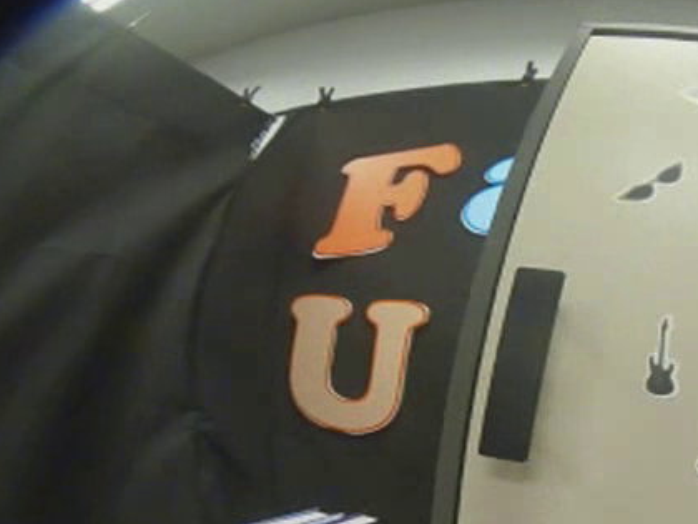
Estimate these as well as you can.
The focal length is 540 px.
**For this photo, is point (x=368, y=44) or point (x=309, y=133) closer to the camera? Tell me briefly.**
Should be point (x=309, y=133).

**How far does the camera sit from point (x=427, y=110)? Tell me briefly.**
Roughly 1.40 m.

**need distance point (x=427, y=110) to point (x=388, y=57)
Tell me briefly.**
Estimated: 1.06 m.

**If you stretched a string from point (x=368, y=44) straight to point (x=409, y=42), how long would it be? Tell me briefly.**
Around 0.23 m, point to point.

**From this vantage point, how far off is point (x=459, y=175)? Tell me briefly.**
That's 1.19 m.

